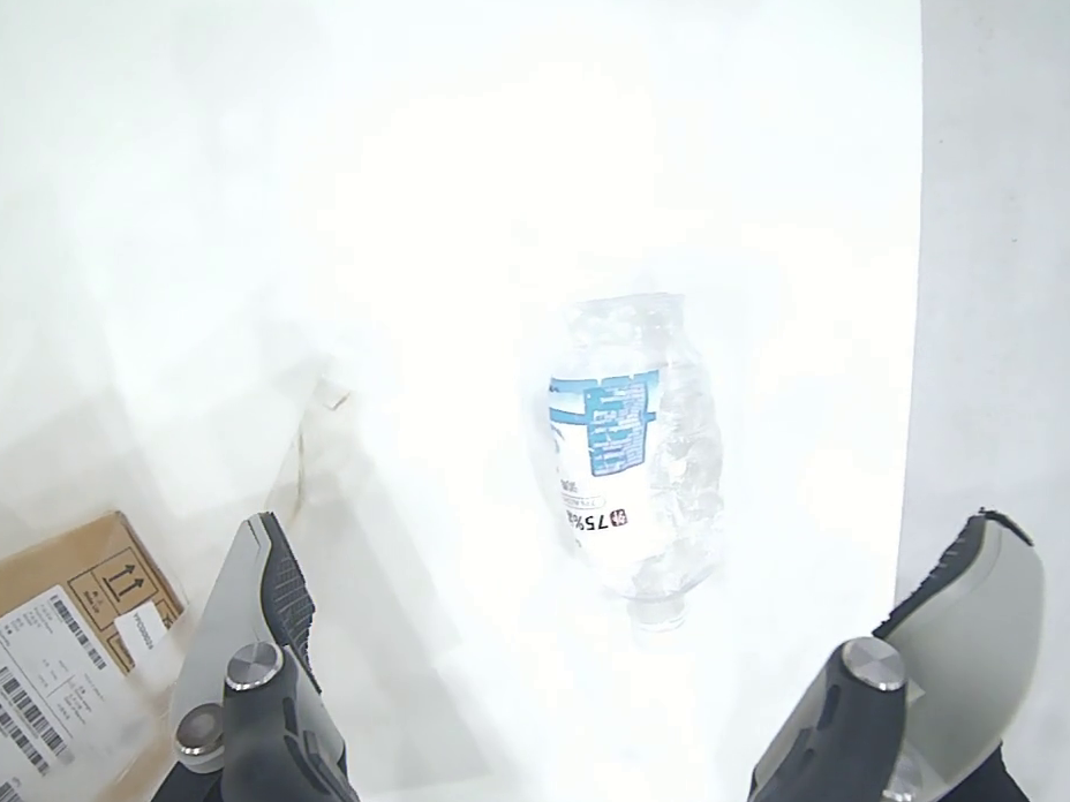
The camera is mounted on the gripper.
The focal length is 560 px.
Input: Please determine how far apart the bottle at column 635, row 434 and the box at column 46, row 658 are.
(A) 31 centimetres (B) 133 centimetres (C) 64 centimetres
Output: A
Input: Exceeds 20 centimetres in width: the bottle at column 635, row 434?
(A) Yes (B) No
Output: B
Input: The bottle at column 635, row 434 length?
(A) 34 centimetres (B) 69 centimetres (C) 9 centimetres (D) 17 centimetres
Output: D
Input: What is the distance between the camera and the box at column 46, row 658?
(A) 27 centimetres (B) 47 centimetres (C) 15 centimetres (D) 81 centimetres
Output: A
